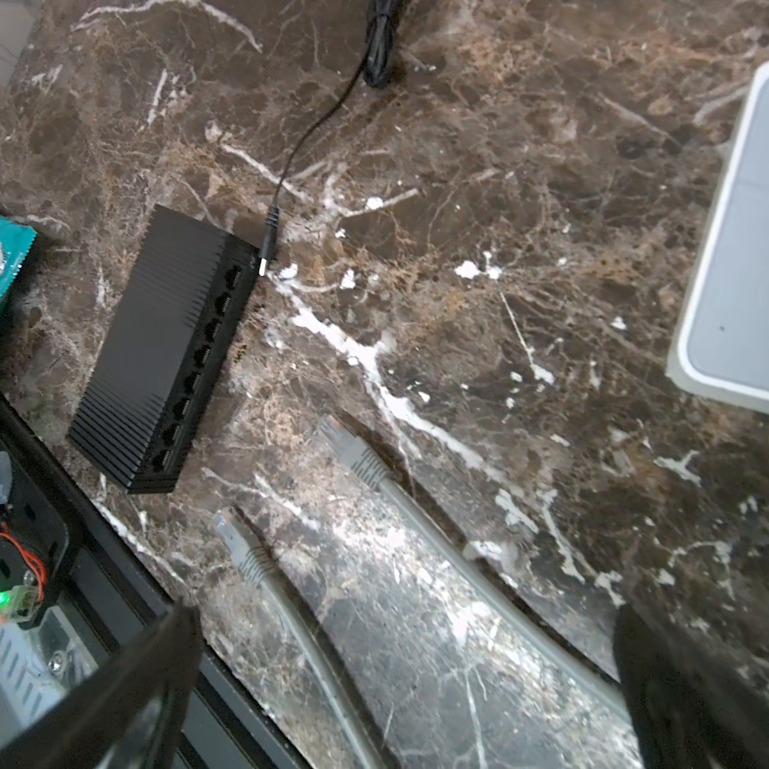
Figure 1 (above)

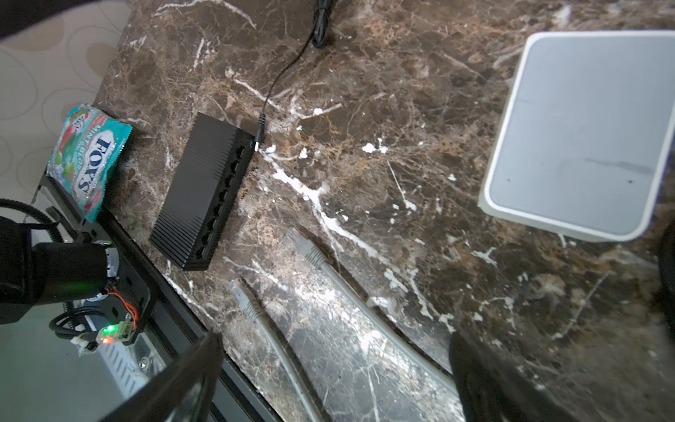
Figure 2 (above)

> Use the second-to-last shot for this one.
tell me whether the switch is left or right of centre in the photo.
left
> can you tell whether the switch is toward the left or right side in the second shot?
left
